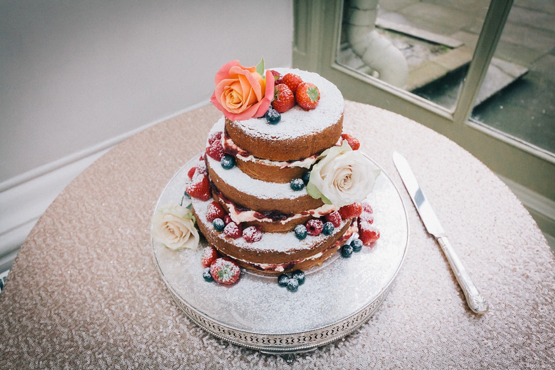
(1) Could you tell me the width of the cake top tier at x=293, y=126 (centimeters)? Round it. Reply in plain English.
Solution: In reality, the cake top tier at x=293, y=126 is 15 cm wide.
(2) What's the camera's distance to the naked wedding cake at x=277, y=178 (centimeters)? Round it. Reply in plain English.
Solution: The range from the camera to the naked wedding cake at x=277, y=178 is 70 cm.
(3) width check, the silver cake stand at x=281, y=306 vs 46 cm: is it wider
Yes or no?
Solution: No
